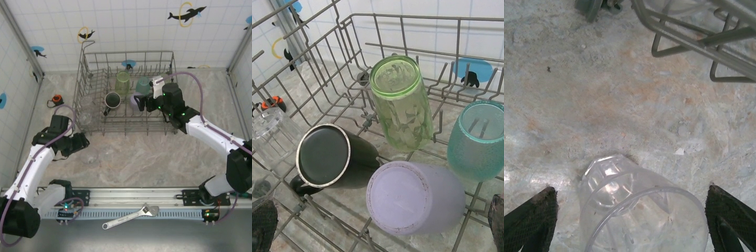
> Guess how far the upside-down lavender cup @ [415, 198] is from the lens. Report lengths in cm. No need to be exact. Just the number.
17
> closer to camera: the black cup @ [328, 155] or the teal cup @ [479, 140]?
teal cup
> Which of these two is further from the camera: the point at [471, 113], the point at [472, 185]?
point at [472, 185]
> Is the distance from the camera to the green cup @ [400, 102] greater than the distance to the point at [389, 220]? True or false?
true
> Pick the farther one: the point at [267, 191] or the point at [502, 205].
point at [267, 191]
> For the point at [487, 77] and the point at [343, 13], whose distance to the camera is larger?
point at [343, 13]
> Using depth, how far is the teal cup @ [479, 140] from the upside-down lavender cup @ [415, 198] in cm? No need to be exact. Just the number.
10
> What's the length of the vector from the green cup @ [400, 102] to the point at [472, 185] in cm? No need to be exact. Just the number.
19
